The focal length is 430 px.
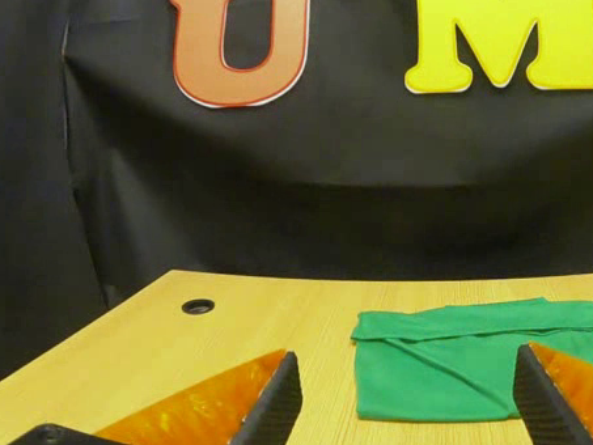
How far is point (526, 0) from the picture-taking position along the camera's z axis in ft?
1.528

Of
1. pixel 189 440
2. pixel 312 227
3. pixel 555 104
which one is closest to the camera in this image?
pixel 189 440

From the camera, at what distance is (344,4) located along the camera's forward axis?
1.890 ft

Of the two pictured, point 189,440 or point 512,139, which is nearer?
point 189,440

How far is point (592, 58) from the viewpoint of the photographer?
463 mm

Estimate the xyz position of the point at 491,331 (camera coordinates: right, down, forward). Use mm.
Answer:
(247, 172, 494)

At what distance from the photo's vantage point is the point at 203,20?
2.167 feet

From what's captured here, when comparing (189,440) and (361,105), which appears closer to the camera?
(189,440)

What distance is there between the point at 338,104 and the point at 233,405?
58.2 centimetres

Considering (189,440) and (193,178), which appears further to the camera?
(193,178)

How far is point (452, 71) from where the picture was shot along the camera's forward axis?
54.7 cm

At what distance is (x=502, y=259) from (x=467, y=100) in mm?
303

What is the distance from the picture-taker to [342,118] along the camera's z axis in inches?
24.71

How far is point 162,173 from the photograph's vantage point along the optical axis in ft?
2.606

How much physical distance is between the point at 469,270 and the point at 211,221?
0.477 meters

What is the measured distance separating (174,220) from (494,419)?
2.223 feet

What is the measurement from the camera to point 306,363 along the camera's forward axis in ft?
1.639

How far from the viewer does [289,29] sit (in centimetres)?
61.8

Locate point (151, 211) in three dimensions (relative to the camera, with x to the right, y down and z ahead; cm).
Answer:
(-30.1, -1.8, 82.9)

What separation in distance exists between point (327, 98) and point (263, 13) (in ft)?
0.690

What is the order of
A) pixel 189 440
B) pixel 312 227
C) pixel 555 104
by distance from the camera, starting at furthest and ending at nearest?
pixel 312 227 > pixel 555 104 > pixel 189 440

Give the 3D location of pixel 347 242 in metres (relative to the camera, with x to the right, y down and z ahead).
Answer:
(0.086, 0.040, 0.709)

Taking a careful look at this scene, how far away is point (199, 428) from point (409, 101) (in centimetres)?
59.3
